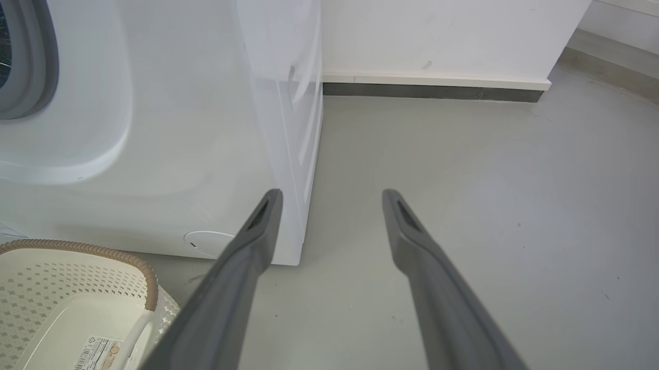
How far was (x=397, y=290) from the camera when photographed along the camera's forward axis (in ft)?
1.444

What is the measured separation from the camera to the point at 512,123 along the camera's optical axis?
73.3cm

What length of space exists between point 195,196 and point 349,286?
11.74 inches

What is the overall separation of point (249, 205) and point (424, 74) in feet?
2.299

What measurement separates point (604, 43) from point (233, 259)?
62.41 inches

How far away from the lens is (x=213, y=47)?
6.27 inches

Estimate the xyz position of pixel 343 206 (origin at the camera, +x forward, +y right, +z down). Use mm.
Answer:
(560, 34, 53)

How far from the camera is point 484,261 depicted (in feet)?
1.539

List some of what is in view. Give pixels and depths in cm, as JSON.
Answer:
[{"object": "baseboard", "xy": [433, 88], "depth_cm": 79.2}, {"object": "basket", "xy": [103, 252], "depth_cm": 32.3}]

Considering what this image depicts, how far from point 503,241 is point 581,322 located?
0.171 m

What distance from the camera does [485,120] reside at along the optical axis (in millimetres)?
743

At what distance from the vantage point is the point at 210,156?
238mm

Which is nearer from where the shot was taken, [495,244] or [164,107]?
[164,107]

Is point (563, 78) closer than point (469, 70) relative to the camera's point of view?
No

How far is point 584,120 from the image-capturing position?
73.9cm

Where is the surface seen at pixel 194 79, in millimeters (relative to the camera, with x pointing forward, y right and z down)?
(177, -94, -73)

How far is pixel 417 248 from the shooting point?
0.080 meters

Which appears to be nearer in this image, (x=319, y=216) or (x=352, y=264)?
(x=352, y=264)
